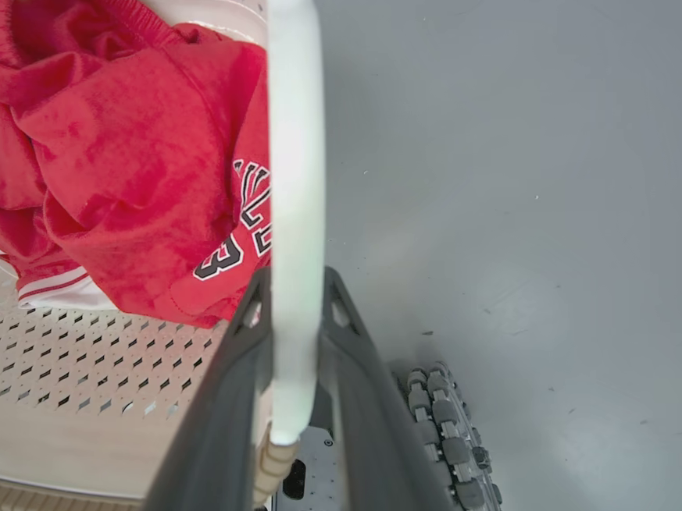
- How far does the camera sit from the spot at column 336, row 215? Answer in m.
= 0.460
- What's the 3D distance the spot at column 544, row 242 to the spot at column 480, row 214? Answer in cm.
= 7.5
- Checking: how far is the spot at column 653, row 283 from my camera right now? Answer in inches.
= 17.9
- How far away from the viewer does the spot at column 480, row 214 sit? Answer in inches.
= 17.5
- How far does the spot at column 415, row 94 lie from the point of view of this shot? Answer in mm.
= 411
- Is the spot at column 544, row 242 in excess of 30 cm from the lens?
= yes
